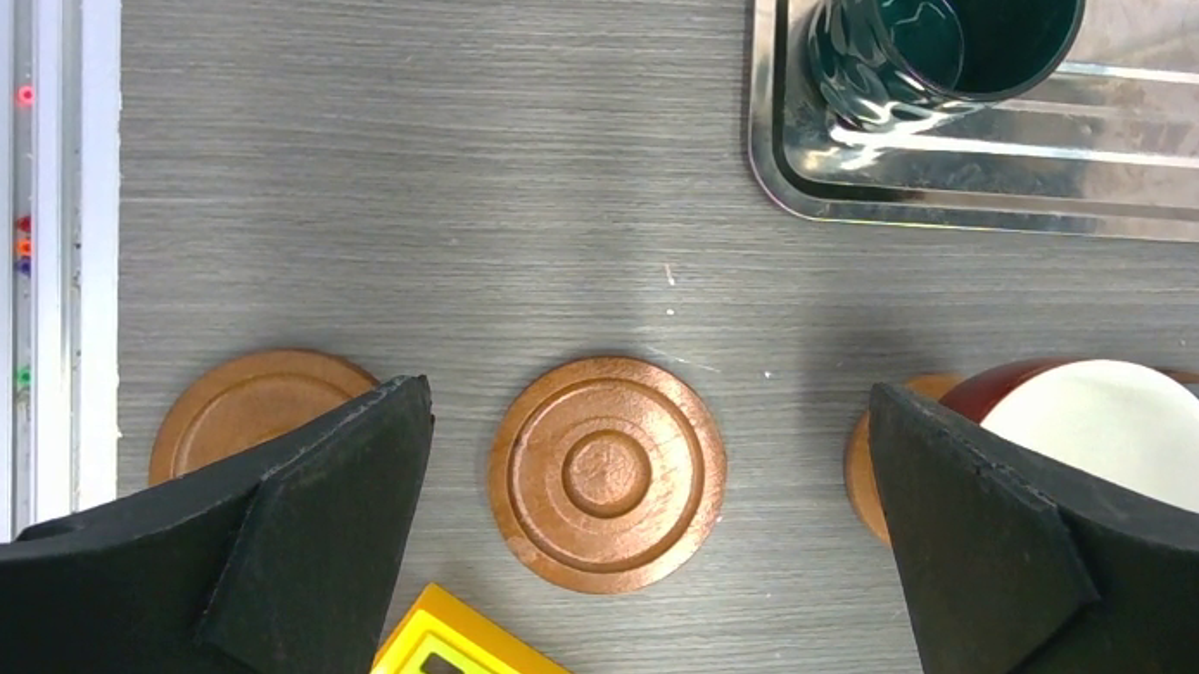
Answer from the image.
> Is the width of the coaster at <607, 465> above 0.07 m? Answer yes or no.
Yes.
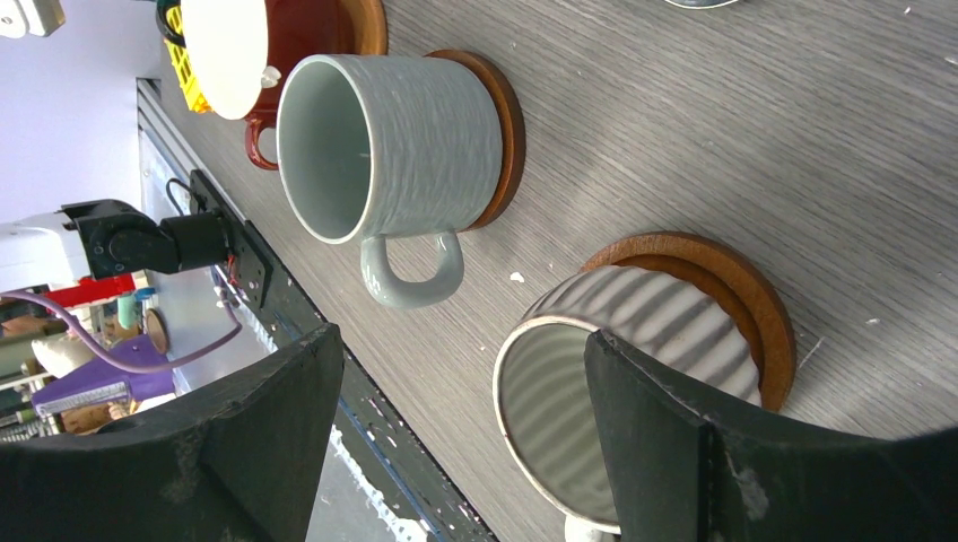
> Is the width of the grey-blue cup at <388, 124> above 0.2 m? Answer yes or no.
No.
